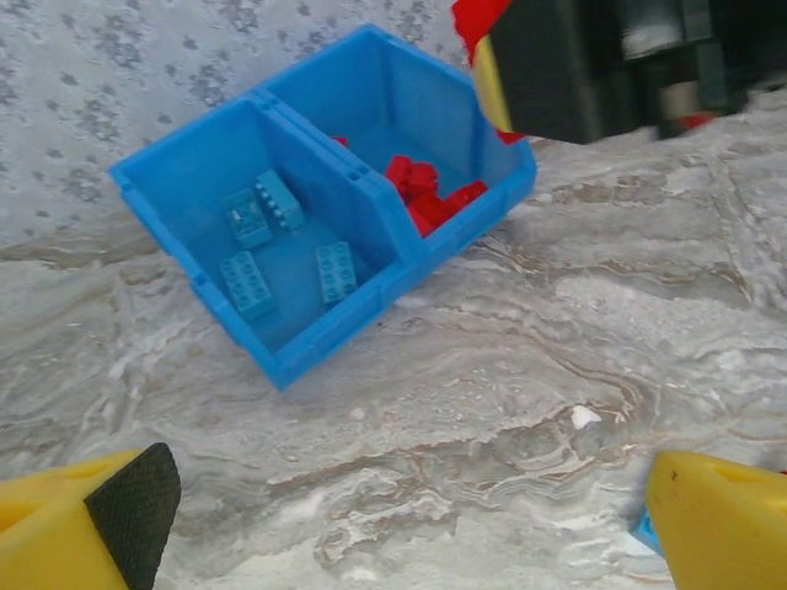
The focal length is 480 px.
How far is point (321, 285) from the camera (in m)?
0.44
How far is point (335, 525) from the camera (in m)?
0.35
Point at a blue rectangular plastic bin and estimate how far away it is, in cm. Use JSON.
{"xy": [370, 89], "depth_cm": 54.3}
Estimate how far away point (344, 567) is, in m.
0.34
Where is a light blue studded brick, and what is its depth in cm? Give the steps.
Pixel: (285, 208)
Edges: (262, 175), (299, 227)
Apparent size = sqrt((299 - 262)^2 + (227 - 175)^2) = 64 px
Real size ≈ 7.0 cm
Distance from the camera = focal length * real size / apparent size = 480 * 7.0 / 64 = 52.5 cm
